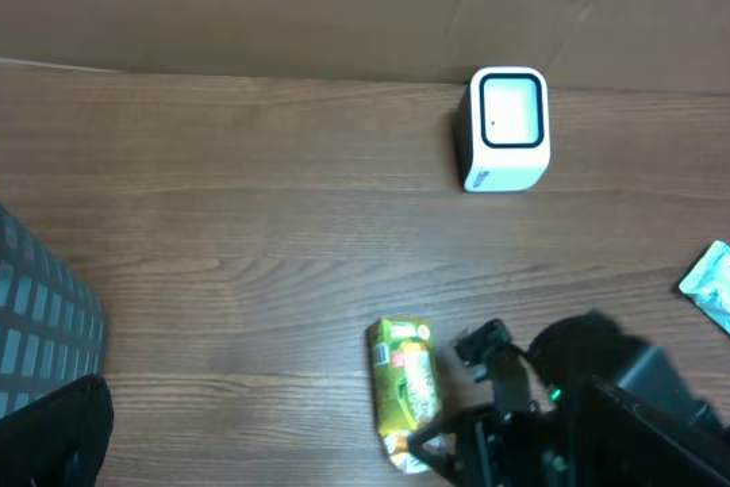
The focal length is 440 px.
the grey basket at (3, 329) lateral offset from jaws (cm; use signs: + is left): +19.8
forward gap from the jaw tips along the approach axis to the grey basket (cm): 13.9
